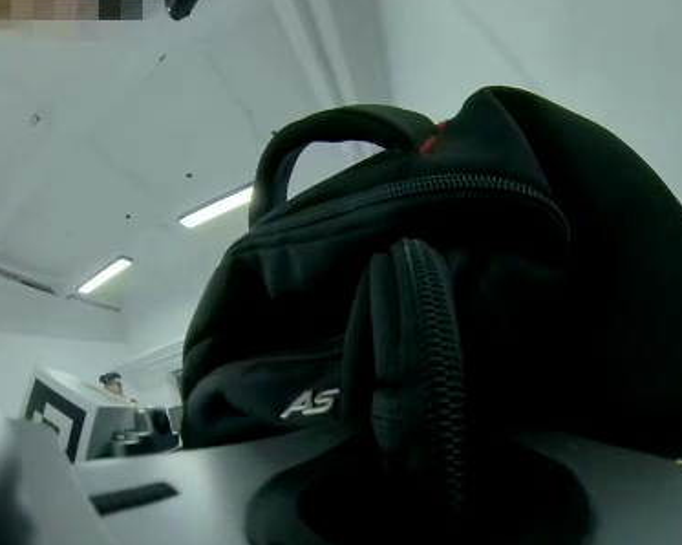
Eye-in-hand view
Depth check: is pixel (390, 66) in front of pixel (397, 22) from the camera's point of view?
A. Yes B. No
B
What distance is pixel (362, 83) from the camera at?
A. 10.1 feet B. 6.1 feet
B
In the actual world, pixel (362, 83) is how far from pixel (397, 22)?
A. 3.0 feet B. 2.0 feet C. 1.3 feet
A
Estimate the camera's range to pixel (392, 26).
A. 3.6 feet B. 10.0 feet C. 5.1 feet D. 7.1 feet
A
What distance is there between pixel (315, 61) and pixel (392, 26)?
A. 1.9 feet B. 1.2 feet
A
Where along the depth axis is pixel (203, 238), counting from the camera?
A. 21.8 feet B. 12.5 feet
B
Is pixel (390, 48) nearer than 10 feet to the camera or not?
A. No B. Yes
B
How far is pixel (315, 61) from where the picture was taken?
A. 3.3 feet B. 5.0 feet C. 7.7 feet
B
